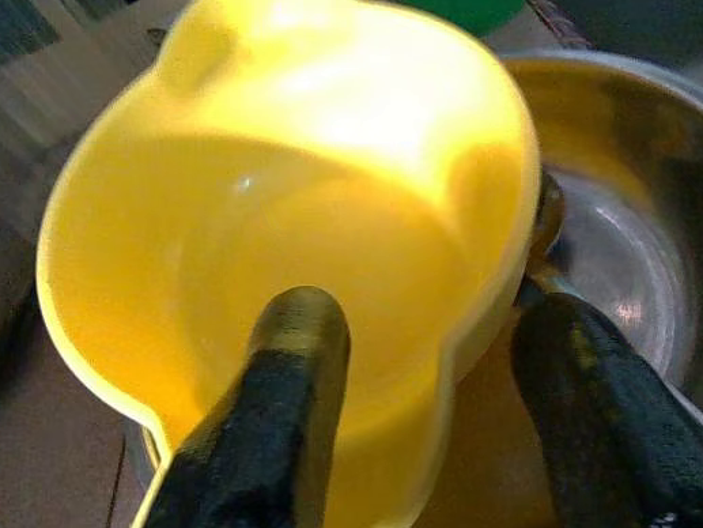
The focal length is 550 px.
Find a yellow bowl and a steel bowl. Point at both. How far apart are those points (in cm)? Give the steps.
Yellow bowl: pixel (313, 136), depth ≈ 16.7 cm
Steel bowl: pixel (687, 238), depth ≈ 14.0 cm
Difference in the image plane ≈ 10.6 cm
Depth difference = 16.7 - 14.0 = 2.7 cm
Total distance = √(difference in the image plane² + depth difference²) = √(10.6² + 2.7²) = 10.9 cm
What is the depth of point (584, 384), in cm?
7.3
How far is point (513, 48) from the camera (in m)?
0.234
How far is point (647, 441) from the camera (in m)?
0.062
